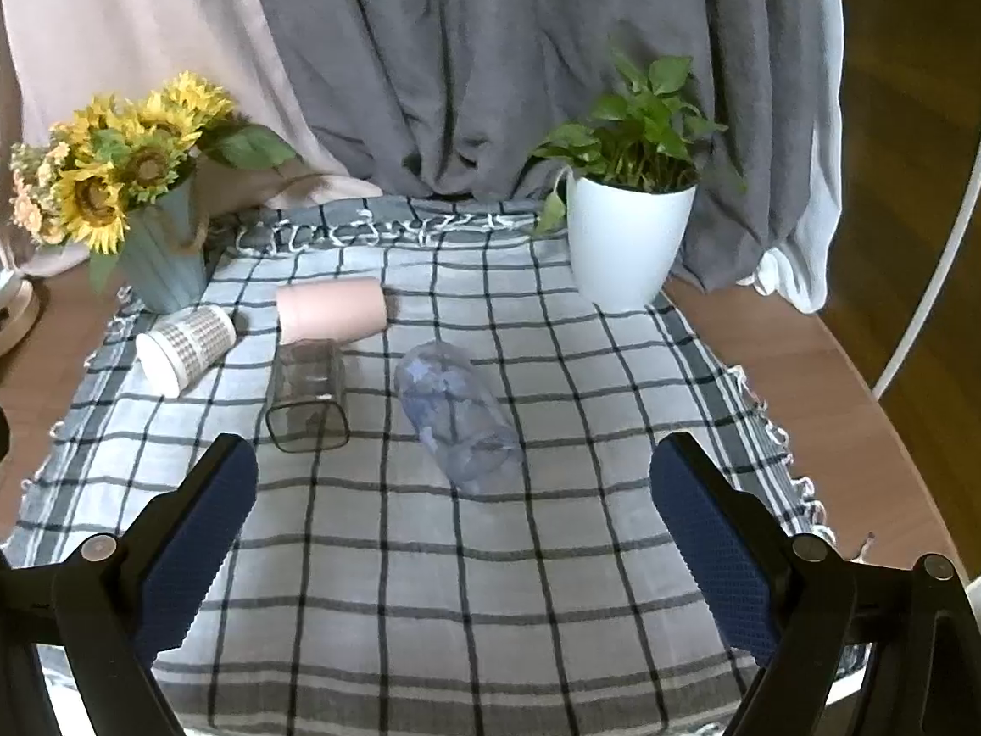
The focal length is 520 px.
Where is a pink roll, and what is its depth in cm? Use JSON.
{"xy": [343, 309], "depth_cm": 50.3}
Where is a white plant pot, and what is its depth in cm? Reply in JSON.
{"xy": [626, 236], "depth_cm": 49.7}
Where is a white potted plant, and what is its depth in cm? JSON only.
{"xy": [616, 195], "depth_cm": 47.0}
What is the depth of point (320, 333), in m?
0.49
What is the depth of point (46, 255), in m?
0.69
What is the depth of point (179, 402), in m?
0.47
